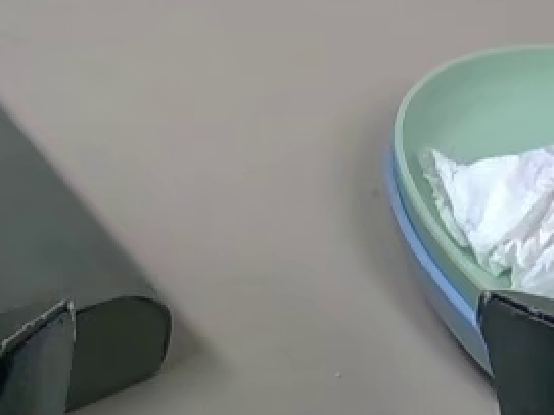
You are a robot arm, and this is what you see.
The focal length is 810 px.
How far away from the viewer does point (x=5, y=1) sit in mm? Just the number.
312
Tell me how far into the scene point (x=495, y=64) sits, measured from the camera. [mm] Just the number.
261
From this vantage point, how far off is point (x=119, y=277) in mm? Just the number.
161
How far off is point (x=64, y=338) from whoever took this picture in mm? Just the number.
96
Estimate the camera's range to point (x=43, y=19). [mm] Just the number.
304
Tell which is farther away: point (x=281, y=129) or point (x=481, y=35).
point (x=481, y=35)
